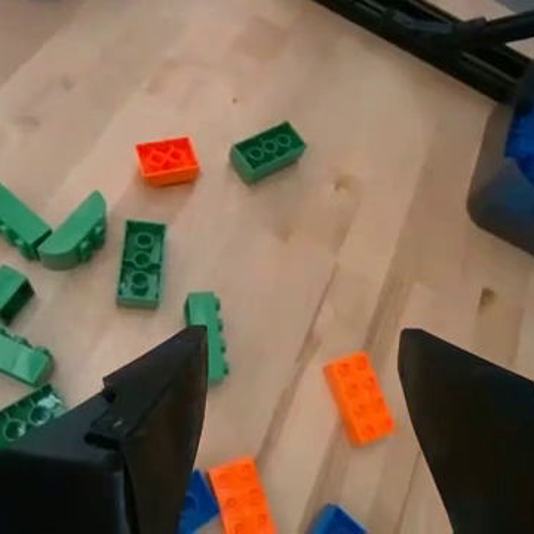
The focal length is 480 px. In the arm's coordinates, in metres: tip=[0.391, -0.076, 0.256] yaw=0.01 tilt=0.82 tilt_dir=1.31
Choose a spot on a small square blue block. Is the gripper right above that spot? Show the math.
Small square blue block: pixel (202, 511)
Where the gripper would land: (173, 450)
Gap right in the image ≈ 0.021 m
Gap up in the image ≈ -0.038 m
Image right, in the arm's axes = (cos(yaw), sin(yaw)) = (cos(0.01), sin(0.01)) = (1.000, 0.010)
Image up, in the arm's axes = (-sin(yaw), cos(yaw)) = (-0.010, 1.000)
Move = gap right · image right + gap up · image up = 0.021 · (1.000, 0.010) + (-0.038) · (-0.010, 1.000) = (0.021, -0.038) m
New position = tip + move = (0.391, -0.076) + (0.021, -0.038) = (0.412, -0.114) m
Length of the move = √(0.021² + (-0.038)²) = 0.043 m
Lined up (within 0.02 m)? 0.043 ≥ 0.02, so no
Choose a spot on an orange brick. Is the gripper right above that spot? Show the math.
Orange brick: pixel (350, 376)
Where the gripper would land: (173, 450)
Gap right in the image ≈ 0.131 m
Gap up in the image ≈ 0.056 m
Image right, in the arm's axes = (cos(yaw), sin(yaw)) = (cos(0.01), sin(0.01)) = (1.000, 0.010)
Image up, in the arm's axes = (-sin(yaw), cos(yaw)) = (-0.010, 1.000)
Move = gap right · image right + gap up · image up = 0.131 · (1.000, 0.010) + 0.056 · (-0.010, 1.000) = (0.130, 0.057) m
New position = tip + move = (0.391, -0.076) + (0.130, 0.057) = (0.521, -0.019) m
Length of the move = √(0.130² + 0.057²) = 0.142 m
Lined up (within 0.02 m)? 0.142 ≥ 0.02, so no
